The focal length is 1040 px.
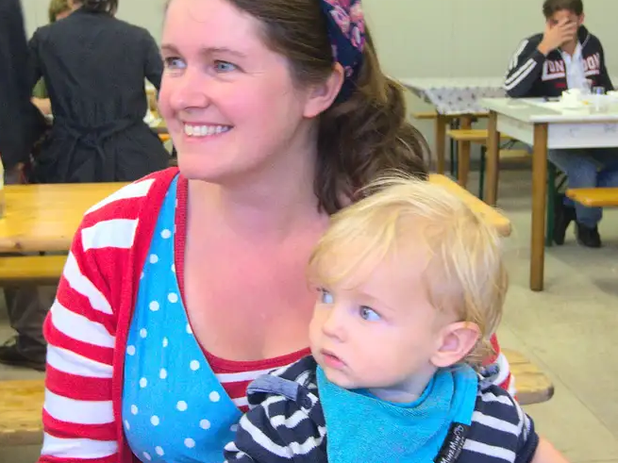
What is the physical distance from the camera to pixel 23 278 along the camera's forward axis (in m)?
3.59

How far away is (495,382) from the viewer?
48.9 inches

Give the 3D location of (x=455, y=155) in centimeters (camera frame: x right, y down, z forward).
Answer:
(132, -69, 935)

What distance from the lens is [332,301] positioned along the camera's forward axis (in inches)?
46.0

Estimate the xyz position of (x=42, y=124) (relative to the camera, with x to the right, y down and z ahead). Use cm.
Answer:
(-122, -49, 475)

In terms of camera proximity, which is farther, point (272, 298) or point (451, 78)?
point (451, 78)

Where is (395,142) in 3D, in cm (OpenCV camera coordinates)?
(12, -12, 144)

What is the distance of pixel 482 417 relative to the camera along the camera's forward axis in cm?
120

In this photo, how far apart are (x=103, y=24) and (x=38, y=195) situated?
4.22 ft

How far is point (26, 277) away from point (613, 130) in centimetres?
304

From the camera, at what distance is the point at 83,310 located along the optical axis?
132 cm

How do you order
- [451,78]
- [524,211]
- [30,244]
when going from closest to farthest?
[30,244], [524,211], [451,78]

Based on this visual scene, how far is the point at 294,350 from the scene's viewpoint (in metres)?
1.31

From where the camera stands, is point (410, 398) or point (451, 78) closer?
point (410, 398)

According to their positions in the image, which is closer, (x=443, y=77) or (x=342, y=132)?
(x=342, y=132)

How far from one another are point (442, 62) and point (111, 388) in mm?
8404

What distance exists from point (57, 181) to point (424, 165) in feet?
11.0

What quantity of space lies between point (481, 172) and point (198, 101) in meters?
6.53

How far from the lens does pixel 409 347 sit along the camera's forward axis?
1.12 meters

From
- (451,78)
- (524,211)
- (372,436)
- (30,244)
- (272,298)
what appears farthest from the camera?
(451,78)

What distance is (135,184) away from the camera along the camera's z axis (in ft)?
4.75

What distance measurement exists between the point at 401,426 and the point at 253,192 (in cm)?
39

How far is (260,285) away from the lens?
1.34m
